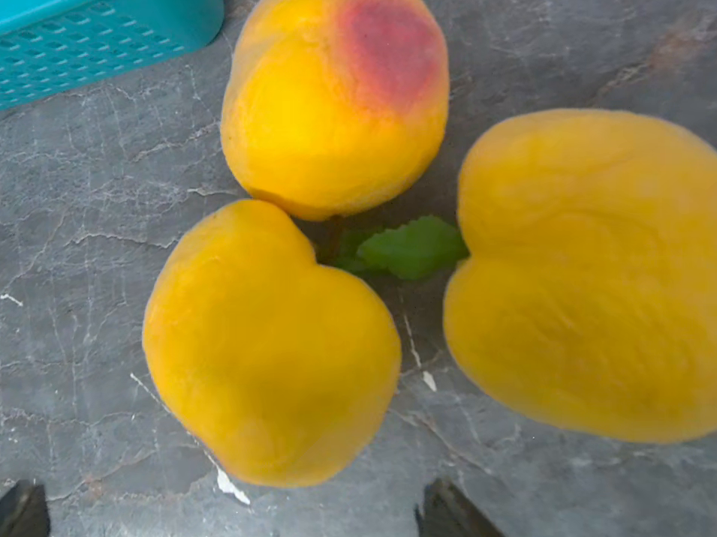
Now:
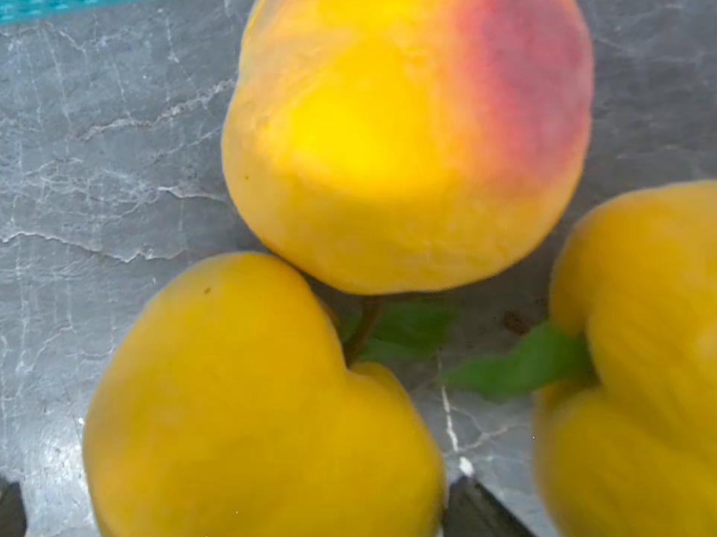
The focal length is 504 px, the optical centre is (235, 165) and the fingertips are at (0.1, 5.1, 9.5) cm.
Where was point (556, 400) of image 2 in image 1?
[457, 277]
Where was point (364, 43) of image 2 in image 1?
[284, 39]
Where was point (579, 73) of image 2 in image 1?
[427, 49]
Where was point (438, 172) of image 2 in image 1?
[330, 105]
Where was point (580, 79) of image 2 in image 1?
[428, 52]
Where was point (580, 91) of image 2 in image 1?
[429, 59]
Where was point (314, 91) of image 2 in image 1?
[259, 71]
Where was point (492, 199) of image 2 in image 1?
[368, 122]
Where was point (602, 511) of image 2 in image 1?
[490, 332]
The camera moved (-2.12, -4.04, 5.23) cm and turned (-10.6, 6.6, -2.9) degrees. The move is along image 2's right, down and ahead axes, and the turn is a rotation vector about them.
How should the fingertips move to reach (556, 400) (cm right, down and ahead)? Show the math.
Match in image 1: (457, 277)
Lens distortion: small
Corrected for the turn = (457, 277) rotated by (10.6, -6.6, 2.9) degrees = (383, 188)
Shift in y = 188 - 400 = -212 px
Pixels from centre = 188 - 165 = 23 px
Depth = (focal length * move down - pixels from centre * move ahead) / shift = (504 * (-4.04) - 23 * 5.23) / (-212) = (-2036.16 - 120.29) / (-212) = -2156.45 / (-212) = 10.2 cm
Right of the camera ≈ 6.5 cm
Down from the camera ≈ 4.5 cm
Offset = (right, down, depth) - fingertips = (6.5, 4.5, 10.2) - (0.1, 5.1, 9.5) = (6.4, -0.6, 0.7) cm
If I closed now, would that point be between the fingertips? no
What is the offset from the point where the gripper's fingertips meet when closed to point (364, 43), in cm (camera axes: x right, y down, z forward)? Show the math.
Match in image 1: (284, 39)
Lens distortion: small
Corrected for the turn = (284, 39) rotated by (10.6, -6.6, 2.9) degrees = (236, -64)
Shift in x = 236 - 364 = -128 px
Pixels from centre = 236 - 235 = 1 px
Depth = (focal length * move right - pixels from centre * move ahead) / shift = (504 * (-2.12) - 1 * 5.23) / (-128) = (-1068.48 - 5.23) / (-128) = -1073.71 / (-128) = 8.4 cm
Right of the camera = (x - centre x) * depth / focal length = (364 - 235) * 8.4 / 504 = 2.2 cm
Down from the camera = (y - centre y) * depth / focal length = (43 - 165) * 8.4 / 504 = -2.0 cm
Offset = (right, down, depth) - fingertips = (2.2, -2.0, 8.4) - (0.1, 5.1, 9.5) = (2.1, -7.1, -1.1) cm
If I closed now, would that point be between the fingertips? no
